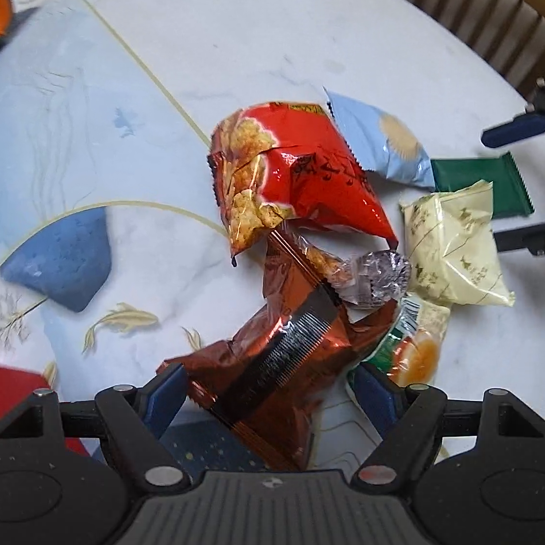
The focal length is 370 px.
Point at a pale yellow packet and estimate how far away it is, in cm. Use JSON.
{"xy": [451, 246], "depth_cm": 17.3}
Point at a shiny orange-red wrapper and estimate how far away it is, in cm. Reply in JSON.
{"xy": [263, 382], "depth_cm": 14.6}
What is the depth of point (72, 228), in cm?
21.5
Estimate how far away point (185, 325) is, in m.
0.199
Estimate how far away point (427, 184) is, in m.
0.221
